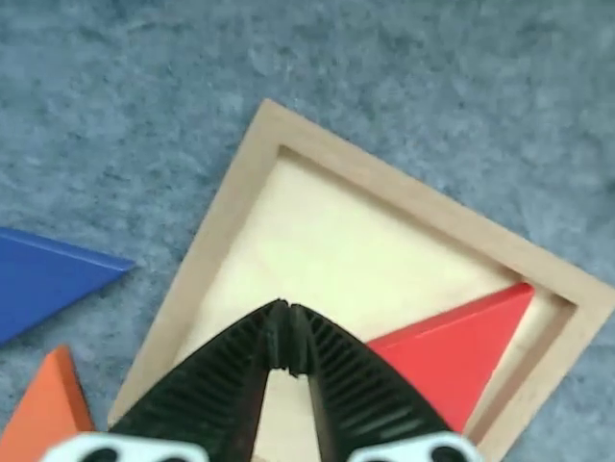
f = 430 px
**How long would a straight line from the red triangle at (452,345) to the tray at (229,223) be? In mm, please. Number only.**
79

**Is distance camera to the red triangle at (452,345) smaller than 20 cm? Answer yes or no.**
yes

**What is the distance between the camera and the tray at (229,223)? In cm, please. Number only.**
13.5

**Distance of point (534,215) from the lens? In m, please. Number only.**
0.133

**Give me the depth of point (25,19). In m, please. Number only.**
0.136

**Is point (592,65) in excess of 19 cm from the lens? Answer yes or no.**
no

